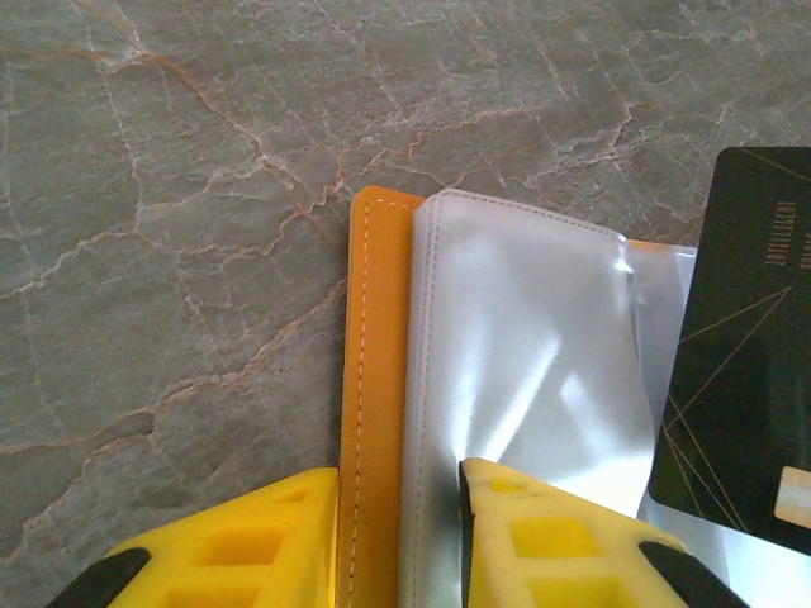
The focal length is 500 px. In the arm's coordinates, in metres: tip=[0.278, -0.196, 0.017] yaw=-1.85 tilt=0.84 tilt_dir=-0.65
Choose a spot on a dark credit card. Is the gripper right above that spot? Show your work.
Dark credit card: pixel (733, 449)
Going straight down, the gripper lands at: (402, 489)
Error right in the picture ≈ 0.070 m
Error up in the picture ≈ 0.007 m
Picture right, in the arm's axes = (cos(yaw), sin(yaw)) = (cos(-1.85), sin(-1.85)) = (-0.276, -0.961)
Picture up, in the arm's axes = (-sin(yaw), cos(yaw)) = (0.961, -0.276)
Move = error right * picture right + error up * picture up = 0.070 * (-0.276, -0.961) + 0.007 * (0.961, -0.276) = (-0.013, -0.069) m
New position = tip + move = (0.278, -0.196) + (-0.013, -0.069) = (0.265, -0.265) m
Distance to move = sqrt((-0.013)^2 + (-0.069)^2) = 0.070 m
Lined up (within 0.02 m)? 0.070 >= 0.02, so no
